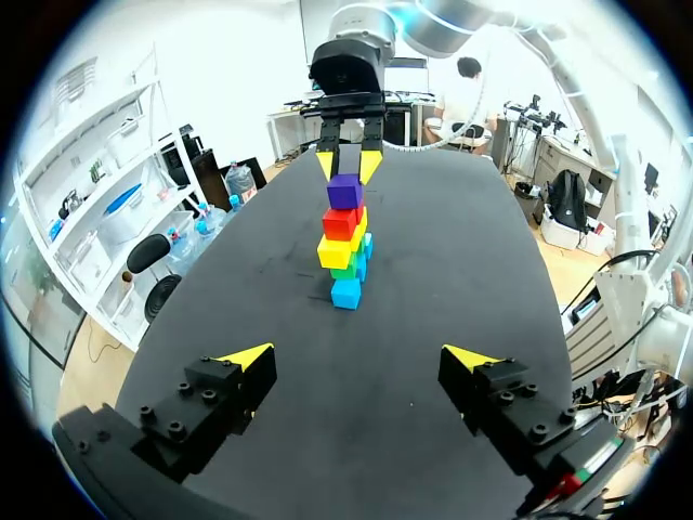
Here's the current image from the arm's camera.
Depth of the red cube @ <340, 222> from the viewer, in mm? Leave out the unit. 240
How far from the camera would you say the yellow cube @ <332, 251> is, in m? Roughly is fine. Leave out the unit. 0.25
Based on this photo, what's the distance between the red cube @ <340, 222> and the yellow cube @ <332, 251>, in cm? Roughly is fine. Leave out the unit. 3
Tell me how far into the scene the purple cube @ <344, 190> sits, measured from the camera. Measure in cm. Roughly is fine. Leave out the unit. 23
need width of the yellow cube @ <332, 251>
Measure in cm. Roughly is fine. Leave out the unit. 4
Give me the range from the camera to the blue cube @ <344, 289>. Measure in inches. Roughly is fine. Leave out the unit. 11
